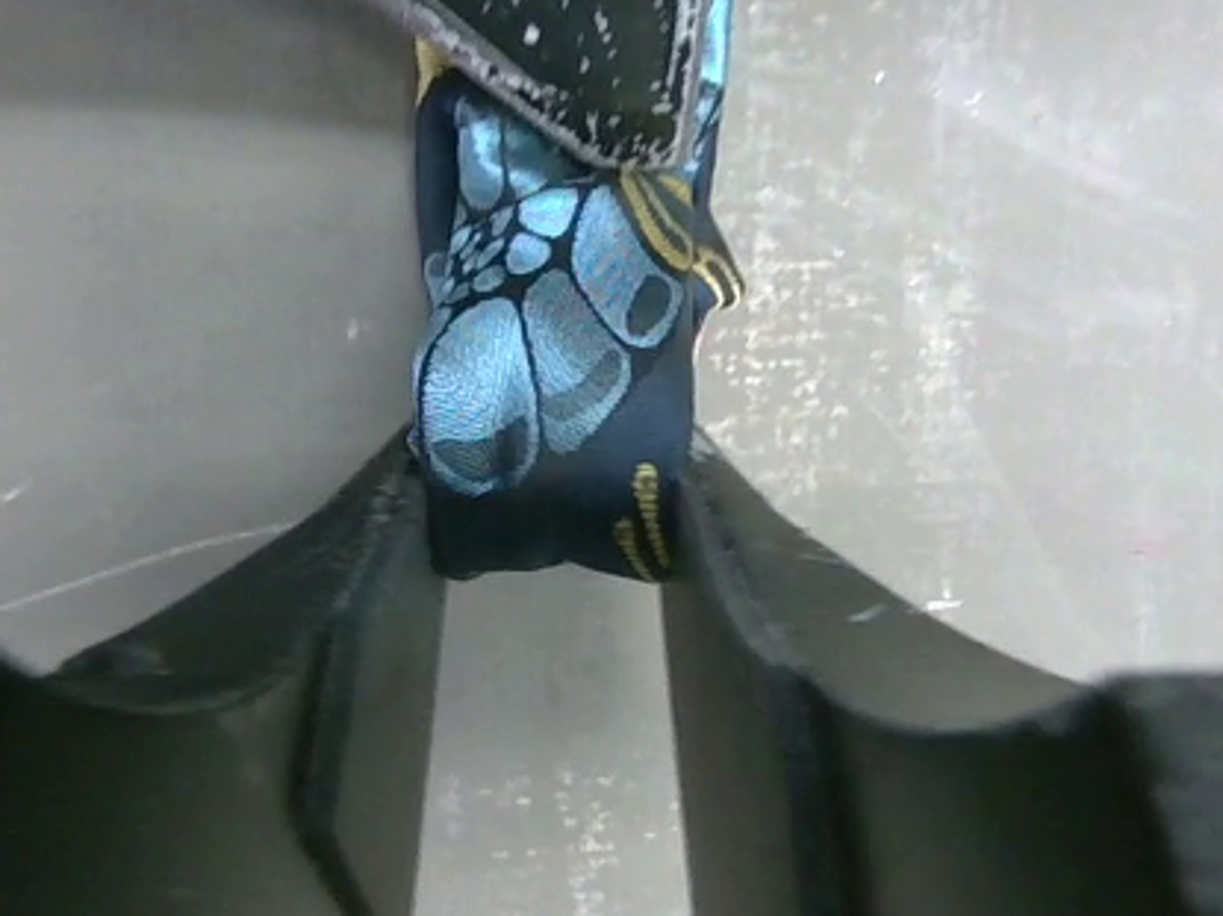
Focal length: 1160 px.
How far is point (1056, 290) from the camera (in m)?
0.168
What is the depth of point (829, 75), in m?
0.165
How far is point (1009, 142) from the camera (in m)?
0.167
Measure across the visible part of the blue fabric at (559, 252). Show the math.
Actual size ≈ 3.7 cm
Edges: (423, 250), (729, 255)
Apparent size = √((729 − 423)² + (255 − 250)²) = 306 px
